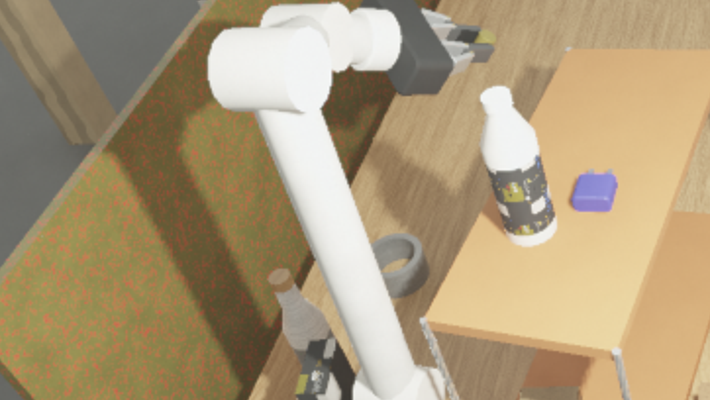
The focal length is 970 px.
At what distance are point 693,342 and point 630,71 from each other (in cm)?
36.5

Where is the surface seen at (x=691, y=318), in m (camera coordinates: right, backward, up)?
(0.455, -1.286, -0.160)

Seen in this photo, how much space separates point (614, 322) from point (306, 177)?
33.6 cm

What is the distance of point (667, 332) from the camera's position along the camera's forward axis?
1.282 m

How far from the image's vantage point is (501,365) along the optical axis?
4.434ft

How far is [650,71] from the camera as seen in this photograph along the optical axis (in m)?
1.236

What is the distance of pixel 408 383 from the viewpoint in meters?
1.125

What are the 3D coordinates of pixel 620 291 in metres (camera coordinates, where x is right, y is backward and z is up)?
(0.272, -0.978, -0.093)

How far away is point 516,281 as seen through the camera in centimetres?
103.5

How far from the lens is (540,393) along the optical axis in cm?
119.6

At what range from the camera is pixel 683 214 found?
4.704 ft

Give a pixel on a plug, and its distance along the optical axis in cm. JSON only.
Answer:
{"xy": [595, 191], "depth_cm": 106.7}

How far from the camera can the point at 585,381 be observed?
1266 millimetres
